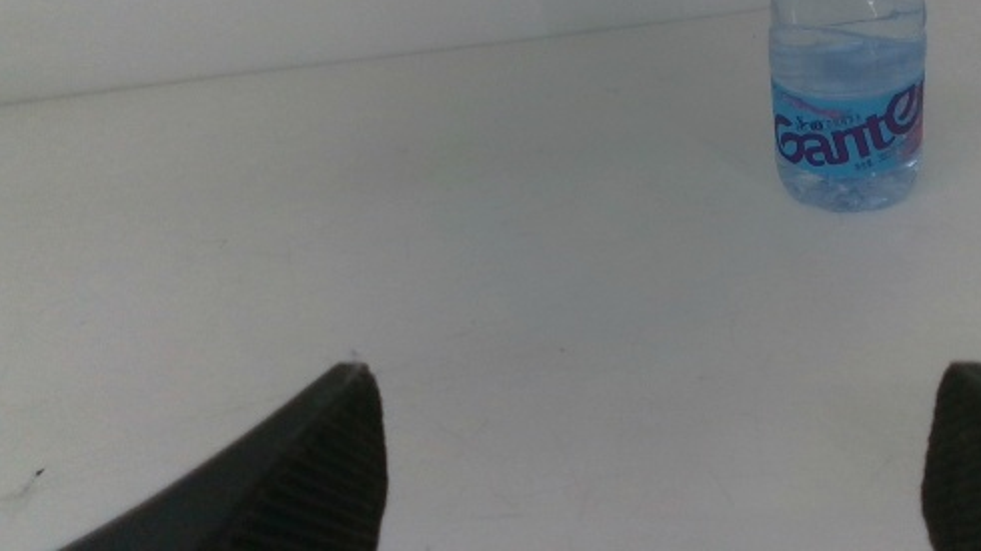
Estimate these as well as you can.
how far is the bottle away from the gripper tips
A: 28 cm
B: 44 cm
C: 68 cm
A
